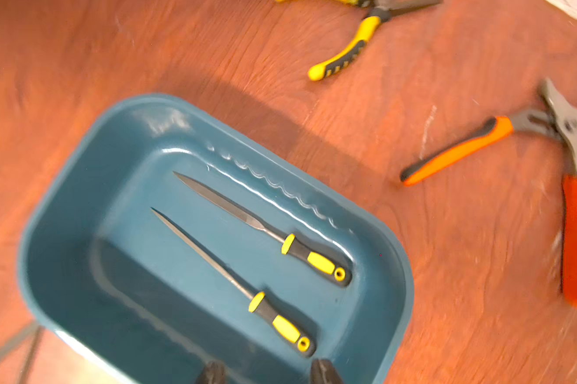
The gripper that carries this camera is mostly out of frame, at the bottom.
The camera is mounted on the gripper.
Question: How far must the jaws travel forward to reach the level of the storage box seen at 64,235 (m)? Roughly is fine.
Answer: around 0.13 m

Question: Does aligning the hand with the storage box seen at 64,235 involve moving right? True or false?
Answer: false

